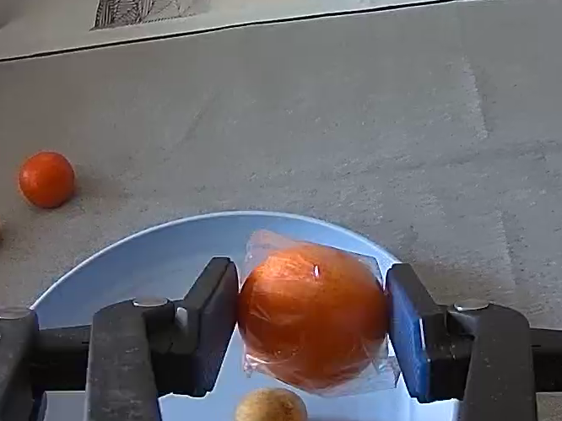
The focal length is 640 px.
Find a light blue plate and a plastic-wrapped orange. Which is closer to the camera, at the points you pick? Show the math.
Light blue plate: at (160, 260), depth ≈ 30.2 cm
Plastic-wrapped orange: at (310, 305), depth ≈ 12.1 cm
Comparison: 12.1 < 30.2
Answer: plastic-wrapped orange
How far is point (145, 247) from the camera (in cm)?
30.2
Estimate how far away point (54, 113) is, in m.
0.475
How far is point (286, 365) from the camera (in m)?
0.122
